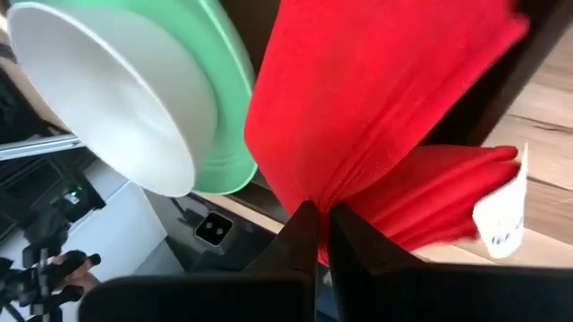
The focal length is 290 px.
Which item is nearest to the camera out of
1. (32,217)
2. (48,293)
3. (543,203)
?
(543,203)

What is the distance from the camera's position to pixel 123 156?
293 millimetres

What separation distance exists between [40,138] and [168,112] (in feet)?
1.75

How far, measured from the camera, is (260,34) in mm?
192

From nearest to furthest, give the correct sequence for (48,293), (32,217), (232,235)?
1. (232,235)
2. (48,293)
3. (32,217)

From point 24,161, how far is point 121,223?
9.874 ft

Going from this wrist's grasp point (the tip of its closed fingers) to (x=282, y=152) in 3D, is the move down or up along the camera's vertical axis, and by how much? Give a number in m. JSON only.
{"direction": "up", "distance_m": 0.022}

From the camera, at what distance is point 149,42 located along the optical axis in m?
0.19

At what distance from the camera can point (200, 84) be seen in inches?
8.65

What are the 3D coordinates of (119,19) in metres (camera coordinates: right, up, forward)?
(-0.116, 0.096, 0.193)

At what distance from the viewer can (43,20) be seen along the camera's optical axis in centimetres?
19.2

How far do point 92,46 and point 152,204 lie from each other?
3.44 metres

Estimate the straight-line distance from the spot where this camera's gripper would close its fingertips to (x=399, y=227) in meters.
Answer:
0.04

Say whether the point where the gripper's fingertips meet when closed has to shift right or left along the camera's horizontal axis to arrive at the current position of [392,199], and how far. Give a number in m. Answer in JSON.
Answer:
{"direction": "right", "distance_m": 0.030}

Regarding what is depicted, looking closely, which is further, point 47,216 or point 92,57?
point 47,216

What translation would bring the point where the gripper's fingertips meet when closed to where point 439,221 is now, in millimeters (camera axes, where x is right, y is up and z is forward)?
(55, -8, 20)

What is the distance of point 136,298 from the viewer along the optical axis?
0.04m

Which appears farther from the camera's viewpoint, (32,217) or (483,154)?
(32,217)

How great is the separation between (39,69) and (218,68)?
5.87 inches

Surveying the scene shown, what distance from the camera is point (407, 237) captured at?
0.12 m

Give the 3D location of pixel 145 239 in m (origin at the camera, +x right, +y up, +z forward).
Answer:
(-1.809, -0.962, 3.557)

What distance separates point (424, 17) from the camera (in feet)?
0.30

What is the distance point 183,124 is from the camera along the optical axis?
190 mm

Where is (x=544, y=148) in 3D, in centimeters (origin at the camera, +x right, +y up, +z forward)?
(14.3, 0.8, 16.2)

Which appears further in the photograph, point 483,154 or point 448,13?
point 483,154

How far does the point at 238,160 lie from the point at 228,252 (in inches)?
7.39

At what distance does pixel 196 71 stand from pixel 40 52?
124 millimetres
